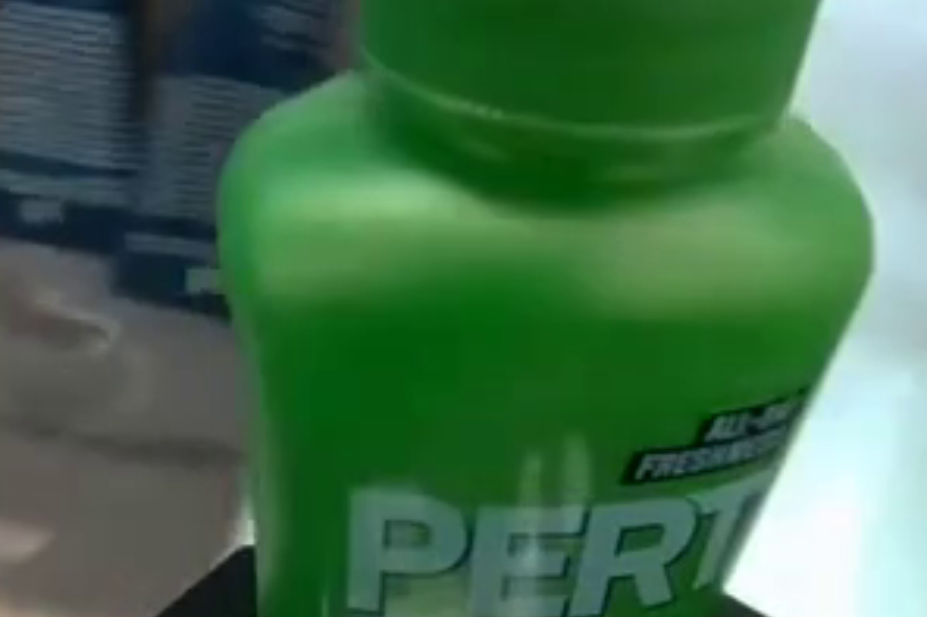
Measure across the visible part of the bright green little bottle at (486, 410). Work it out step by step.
Physical size ~ 3.5 cm
Opposite edges: (258, 410), (806, 410)
Size in pixels = 806 - 258 = 548 px
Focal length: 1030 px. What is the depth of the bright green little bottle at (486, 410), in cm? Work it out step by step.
Distance from the camera = focal length * physical size / size in pixels = 1030 * 3.5 / 548 = 6.6 cm
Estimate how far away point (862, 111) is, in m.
0.23
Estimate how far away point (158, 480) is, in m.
0.26
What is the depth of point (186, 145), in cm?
22.6
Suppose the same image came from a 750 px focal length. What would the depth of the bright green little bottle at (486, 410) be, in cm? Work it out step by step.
Distance from the camera = focal length * physical size / size in pixels = 750 * 3.5 / 548 = 4.8 cm
